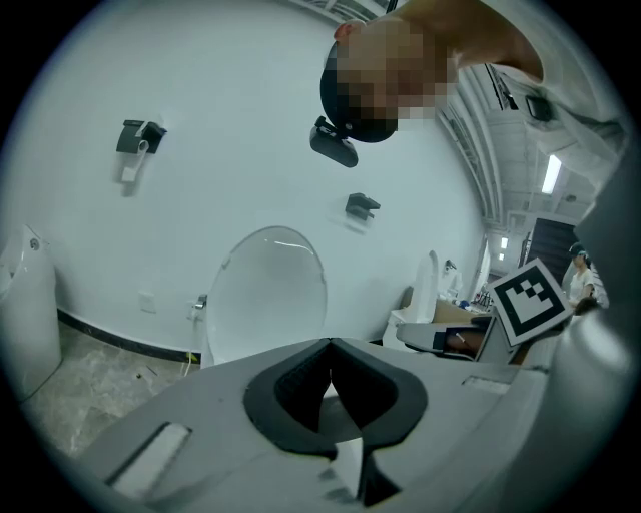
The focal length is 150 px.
Prompt: Between the lid seen at (268, 291) and pixel (460, 280), which is at greater depth?
Response: pixel (460, 280)

Prompt: Which is the more distant of pixel (205, 186) and pixel (381, 276)?
Response: pixel (381, 276)

Prompt: Which is nearest the camera out of pixel (305, 248) and pixel (361, 327)?
Response: pixel (305, 248)

